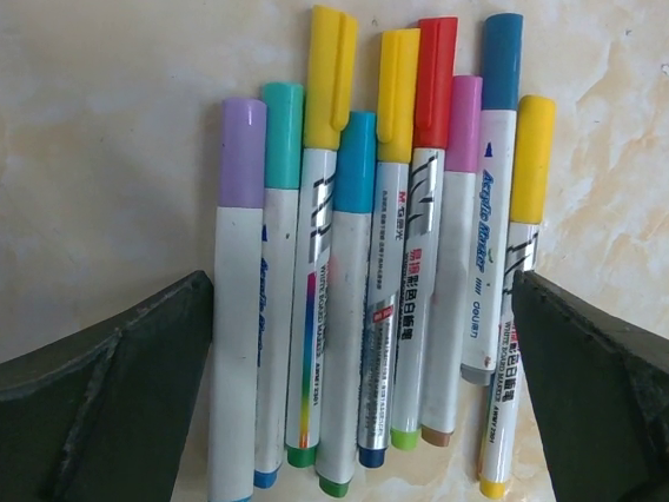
For alignment with the short coloured plastic pen caps at x=398, y=91, what lateral step should the arm take? -> right 0.4 inches
How far must the jaws travel forward to reach the level of the short coloured plastic pen caps at x=398, y=91? -> 1.8 inches
